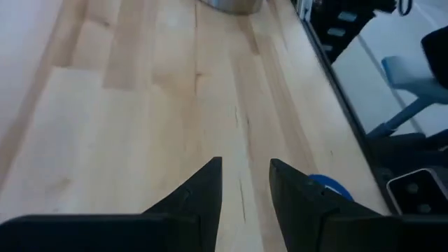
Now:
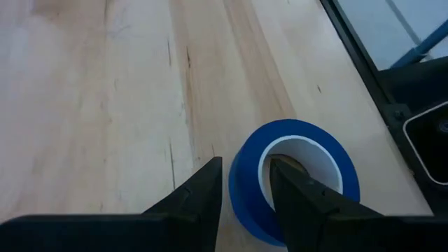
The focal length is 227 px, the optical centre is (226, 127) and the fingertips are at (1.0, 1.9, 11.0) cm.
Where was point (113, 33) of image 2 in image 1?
[200, 98]
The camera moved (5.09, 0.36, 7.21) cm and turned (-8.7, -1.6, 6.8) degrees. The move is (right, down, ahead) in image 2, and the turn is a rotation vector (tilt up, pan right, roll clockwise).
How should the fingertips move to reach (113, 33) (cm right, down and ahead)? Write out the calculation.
In image 1: (200, 98)
Lens distortion: small
Corrected for the turn = (200, 98) rotated by (8.7, 1.6, -6.8) degrees = (200, 65)
Shift in x = 200 - 113 = 87 px
Pixels from centre = 200 - 226 = -26 px
Depth = (focal length * move right - pixels from centre * move ahead) / shift = (227 * 5.09 - (-26) * 7.21) / 87 = (1155.43 - (-187.46)) / 87 = 1342.89 / 87 = 15.4 cm
Right of the camera = (x - centre x) * depth / focal length = (113 - 226) * 15.4 / 227 = -7.7 cm
Down from the camera = (y - centre y) * depth / focal length = (33 - 127) * 15.4 / 227 = -6.4 cm
From the fingertips = (right, down, depth) - fingertips = (-7.7, -6.4, 15.4) - (1.0, 1.9, 11.0) = (-8.7, -8.3, 4.4) cm
Between the fingers? no
